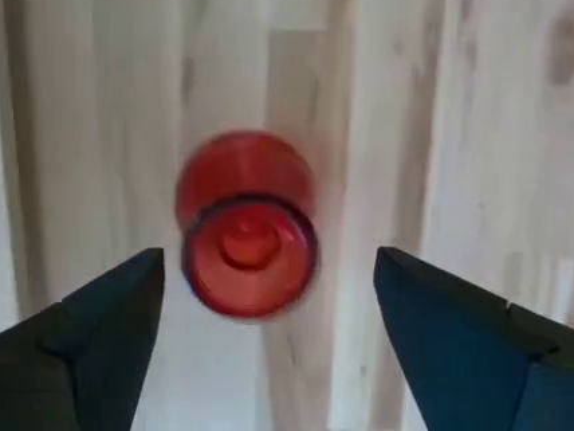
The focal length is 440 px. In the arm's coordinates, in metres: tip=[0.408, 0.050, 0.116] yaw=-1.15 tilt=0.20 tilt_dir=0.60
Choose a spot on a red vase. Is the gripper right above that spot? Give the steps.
Red vase: pixel (252, 249)
Where the gripper would land: (271, 238)
Offset right in the image: about -0.005 m
Offset up in the image: about -0.004 m
Image right, in the arm's axes = (cos(yaw), sin(yaw)) = (cos(-1.15), sin(-1.15)) = (0.408, -0.913)
Image up, in the arm's axes = (-sin(yaw), cos(yaw)) = (0.913, 0.408)
Move = offset right * image right + offset up * image up = -0.005 * (0.408, -0.913) + (-0.004) * (0.913, 0.408) = (-0.006, 0.003) m
New position = tip + move = (0.408, 0.050) + (-0.006, 0.003) = (0.402, 0.053) m
Length of the move = sqrt((-0.006)^2 + 0.003^2) = 0.007 m
Lined up (within 0.02 m)? 0.007 < 0.02, so yes
